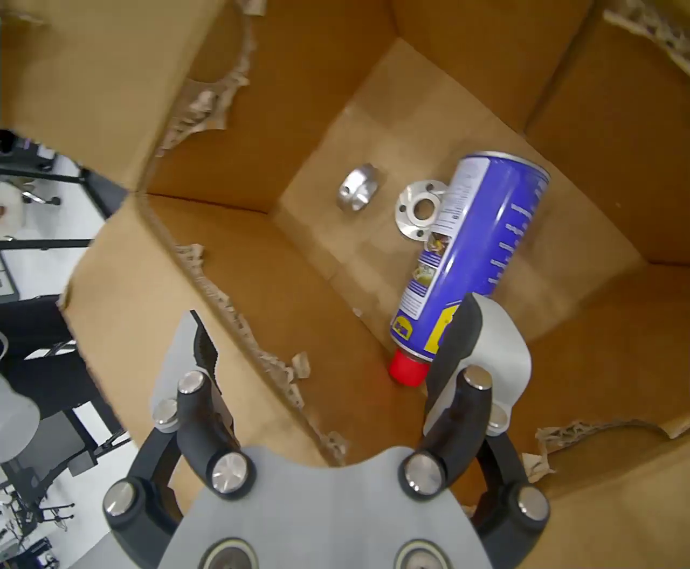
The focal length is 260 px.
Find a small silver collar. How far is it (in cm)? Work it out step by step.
Position in the image: (358, 185)
Endpoints: (345, 207), (373, 166)
Size in pixels = √((373 − 345)² + (207 − 166)²) = 50 px
Physical size ≈ 4.9 cm
Depth = focal length × physical size ÷ size in pixels = 260 × 4.9 ÷ 50 = 25.5 cm
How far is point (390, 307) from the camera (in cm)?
28.6
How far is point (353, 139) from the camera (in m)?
0.271
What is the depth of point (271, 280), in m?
0.236
